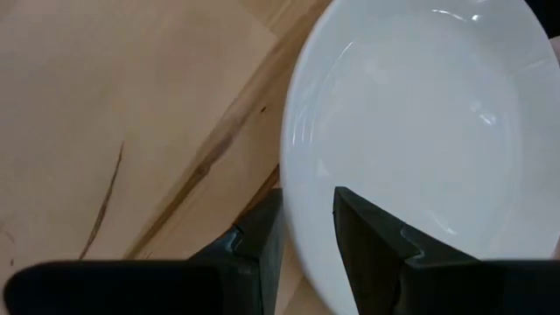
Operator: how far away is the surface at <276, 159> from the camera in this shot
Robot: 14.8 centimeters
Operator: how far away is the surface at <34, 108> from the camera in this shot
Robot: 10.9 centimeters
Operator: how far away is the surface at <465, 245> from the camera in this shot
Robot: 18.0 centimeters
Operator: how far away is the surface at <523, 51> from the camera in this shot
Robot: 18.5 centimeters
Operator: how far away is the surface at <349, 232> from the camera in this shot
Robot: 8.8 centimeters
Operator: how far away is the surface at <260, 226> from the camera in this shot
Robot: 7.4 centimeters
